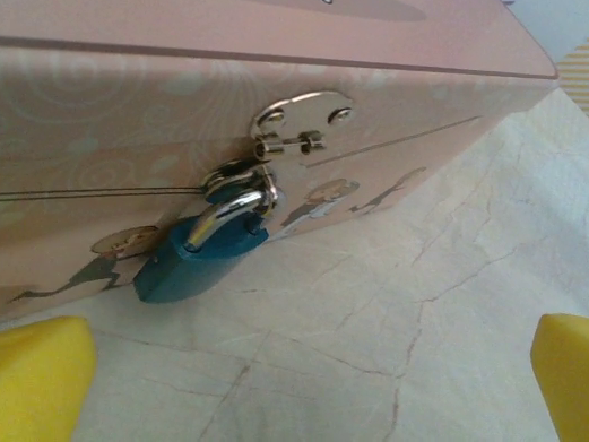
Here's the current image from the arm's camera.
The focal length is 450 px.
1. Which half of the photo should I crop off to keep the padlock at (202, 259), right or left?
right
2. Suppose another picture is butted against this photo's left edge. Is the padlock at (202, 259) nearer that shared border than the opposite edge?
yes
